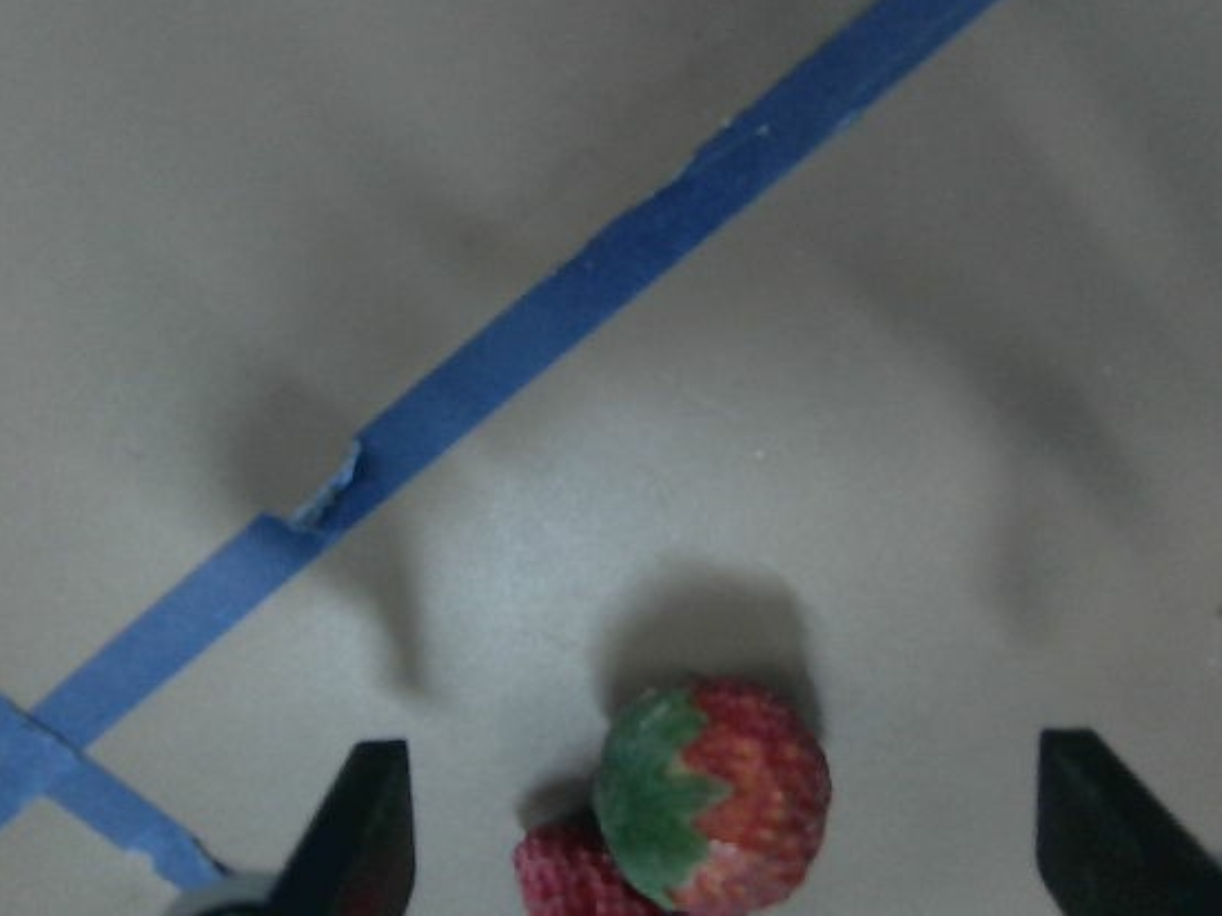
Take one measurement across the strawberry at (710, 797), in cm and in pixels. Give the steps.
Actual size ≈ 3.3 cm
Edge pixels: (595, 797), (830, 797)
Size in the image = 830 - 595 = 235 px
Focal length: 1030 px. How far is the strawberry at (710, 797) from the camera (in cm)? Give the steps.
Depth = focal length × actual size / size in the image = 1030 × 3.3 / 235 = 14.5 cm
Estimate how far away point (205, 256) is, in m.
0.127
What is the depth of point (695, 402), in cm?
14.1
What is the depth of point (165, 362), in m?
0.132
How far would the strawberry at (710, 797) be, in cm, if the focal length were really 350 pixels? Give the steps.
Depth = focal length × actual size / size in the image = 350 × 3.3 / 235 = 4.9 cm
